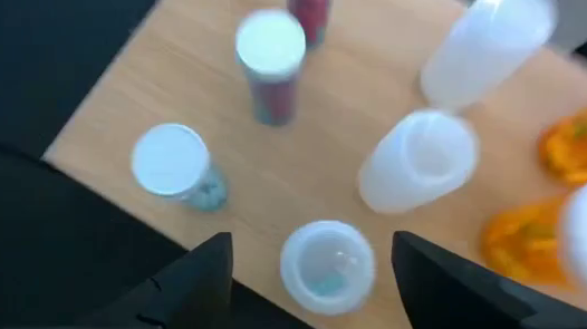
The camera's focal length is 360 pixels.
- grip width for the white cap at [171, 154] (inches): 1.0
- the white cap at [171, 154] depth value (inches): 5.0
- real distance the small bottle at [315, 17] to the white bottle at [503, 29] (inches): 3.3
